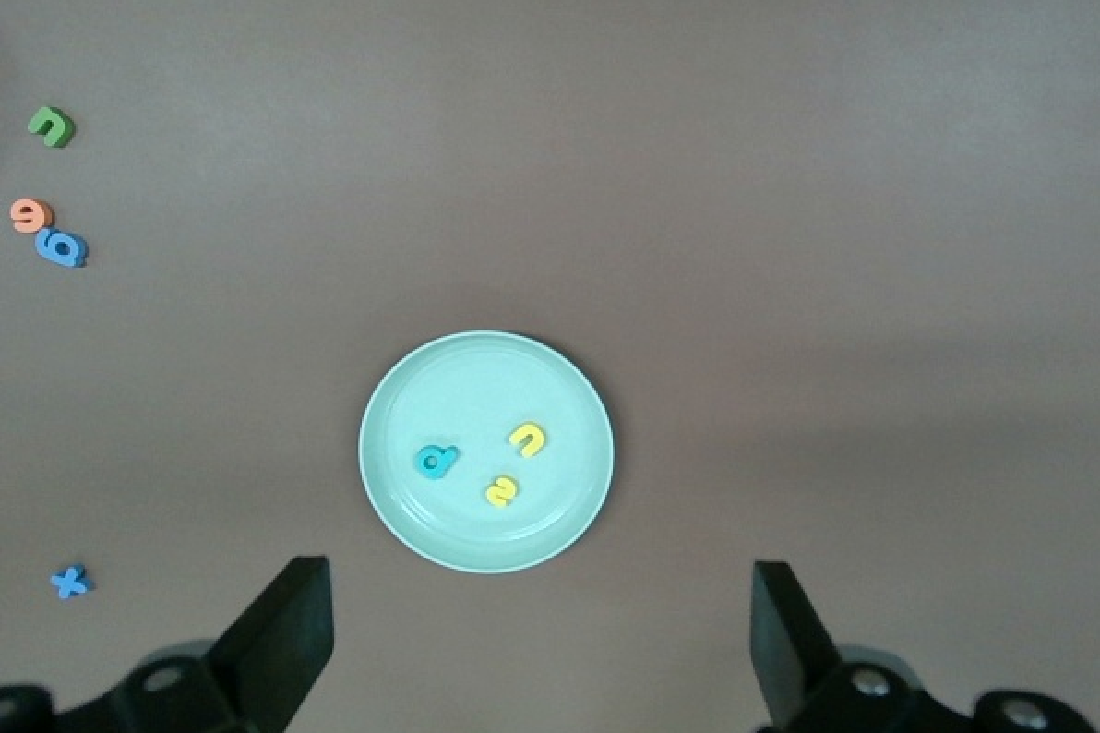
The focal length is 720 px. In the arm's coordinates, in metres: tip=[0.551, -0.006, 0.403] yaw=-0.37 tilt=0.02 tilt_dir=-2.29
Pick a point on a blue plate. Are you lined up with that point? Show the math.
Blue plate: pixel (486, 493)
Spot straight below the gripper: (579, 324)
Error right in the image ≈ -0.078 m
Error up in the image ≈ -0.137 m
Image right, in the arm's axes = (cos(yaw), sin(yaw)) = (cos(-0.37), sin(-0.37)) = (0.932, -0.362)
Image up, in the arm's axes = (-sin(yaw), cos(yaw)) = (0.362, 0.932)
Move = error right × image right + error up × image up = -0.078 × (0.932, -0.362) + (-0.137) × (0.362, 0.932) = (-0.122, -0.099) m
New position = tip + move = (0.551, -0.006) + (-0.122, -0.099) = (0.429, -0.105) m
Length of the move = √((-0.122)² + (-0.099)²) = 0.157 m
Lined up (within 0.02 m)? 0.157 ≥ 0.02, so no
